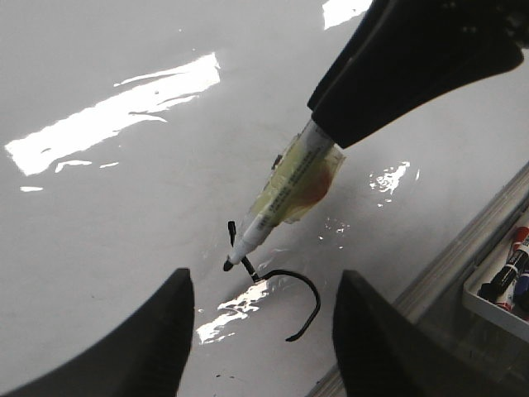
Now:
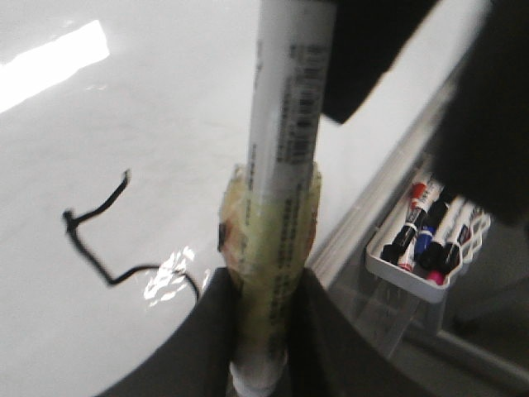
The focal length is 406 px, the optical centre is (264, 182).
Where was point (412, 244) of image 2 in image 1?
[512, 285]
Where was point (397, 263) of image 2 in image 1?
[495, 302]
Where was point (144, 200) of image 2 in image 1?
hidden
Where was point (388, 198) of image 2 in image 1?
[489, 236]
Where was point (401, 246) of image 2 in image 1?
[500, 285]
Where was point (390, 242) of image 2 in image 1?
[489, 281]
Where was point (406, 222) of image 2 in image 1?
[506, 264]
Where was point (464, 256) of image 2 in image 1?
out of view
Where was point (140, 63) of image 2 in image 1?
[285, 113]
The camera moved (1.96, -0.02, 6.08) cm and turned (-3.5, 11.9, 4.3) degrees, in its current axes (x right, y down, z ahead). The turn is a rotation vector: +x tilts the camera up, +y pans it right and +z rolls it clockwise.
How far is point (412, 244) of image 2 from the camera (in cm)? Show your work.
Match in image 1: (512, 285)
Lens distortion: small
Without the rotation = (512, 285) rotated by (3.5, -11.9, -4.3) degrees = (411, 237)
Disparity in y = 237 - 244 = -7 px, too small to triangulate
Estimated depth ~ 44.5 cm
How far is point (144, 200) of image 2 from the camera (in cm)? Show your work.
Match in image 1: hidden, so can't triangulate
Estimated depth ~ 20.8 cm
